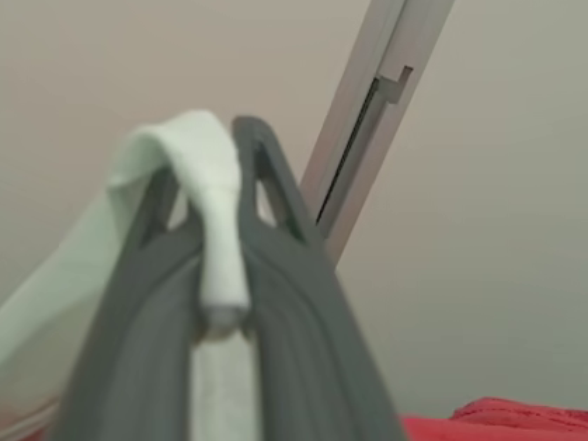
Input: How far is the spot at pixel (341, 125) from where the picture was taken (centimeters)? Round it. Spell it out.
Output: fifty-nine centimetres
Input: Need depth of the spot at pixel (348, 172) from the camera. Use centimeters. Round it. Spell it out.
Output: sixty-two centimetres
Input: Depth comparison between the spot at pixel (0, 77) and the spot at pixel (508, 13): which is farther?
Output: the spot at pixel (508, 13)
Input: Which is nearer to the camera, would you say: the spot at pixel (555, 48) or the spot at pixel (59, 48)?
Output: the spot at pixel (59, 48)
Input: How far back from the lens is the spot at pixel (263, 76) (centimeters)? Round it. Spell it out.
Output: fifty-four centimetres
